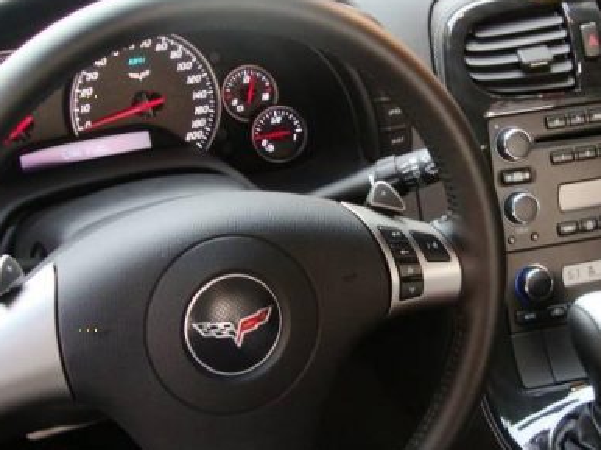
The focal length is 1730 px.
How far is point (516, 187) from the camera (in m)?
1.342
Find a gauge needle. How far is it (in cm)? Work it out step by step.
Position in the image: (128, 112)
Edges: (84, 128), (165, 98)
Size in the image = √((165 − 84)² + (128 − 98)²) = 86 px
Physical size ≈ 6.2 cm
Depth = focal length × physical size / size in the image = 1730 × 6.2 / 86 = 124.7 cm
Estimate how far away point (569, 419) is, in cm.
131.4
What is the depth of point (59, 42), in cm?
97.8
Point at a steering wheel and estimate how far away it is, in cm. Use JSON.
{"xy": [196, 319], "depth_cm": 103.6}
